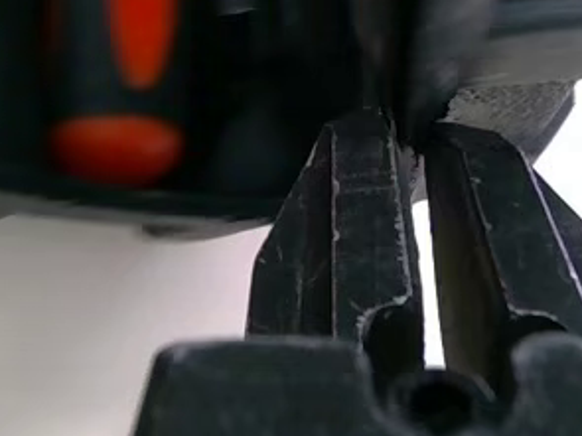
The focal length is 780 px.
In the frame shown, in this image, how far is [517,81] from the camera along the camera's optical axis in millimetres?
88

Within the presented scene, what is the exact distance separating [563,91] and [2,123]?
87 mm

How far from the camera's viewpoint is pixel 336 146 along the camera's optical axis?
0.09 metres

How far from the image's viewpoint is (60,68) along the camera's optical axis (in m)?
0.14

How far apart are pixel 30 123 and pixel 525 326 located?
9.5 cm

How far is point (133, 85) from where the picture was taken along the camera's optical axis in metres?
0.14

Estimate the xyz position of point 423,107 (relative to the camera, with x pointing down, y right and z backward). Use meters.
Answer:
(-0.014, 0.016, -0.095)

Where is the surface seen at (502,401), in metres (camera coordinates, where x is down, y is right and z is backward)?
(0.014, 0.017, -0.063)

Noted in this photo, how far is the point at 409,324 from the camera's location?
0.07m

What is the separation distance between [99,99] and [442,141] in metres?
0.07

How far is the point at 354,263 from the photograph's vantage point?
0.07 meters

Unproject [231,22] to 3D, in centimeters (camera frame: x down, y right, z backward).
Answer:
(-3.8, -1.1, -14.9)

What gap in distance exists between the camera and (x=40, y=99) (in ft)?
0.44

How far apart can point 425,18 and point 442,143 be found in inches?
0.94

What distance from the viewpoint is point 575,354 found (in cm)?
6.1

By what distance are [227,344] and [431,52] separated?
0.121 feet

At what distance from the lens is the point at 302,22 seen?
14.5 centimetres
